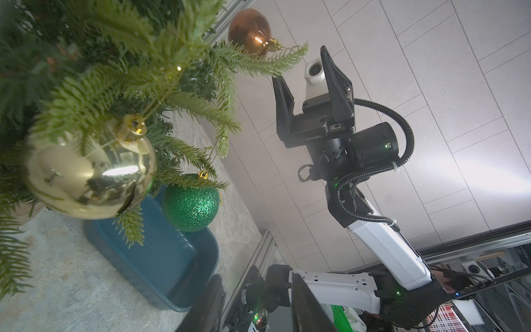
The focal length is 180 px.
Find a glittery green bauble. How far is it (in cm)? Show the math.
Location: (190, 205)
Opposite edges: (162, 207), (217, 210)
Apparent size = √((217 - 162)² + (210 - 207)²) = 55 px
Actual size ≈ 5.3 cm
Distance = focal length × actual size / apparent size = 180 × 5.3 / 55 = 17.3 cm
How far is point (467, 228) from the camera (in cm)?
60.1
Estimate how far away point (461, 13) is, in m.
0.493
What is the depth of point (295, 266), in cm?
82.0
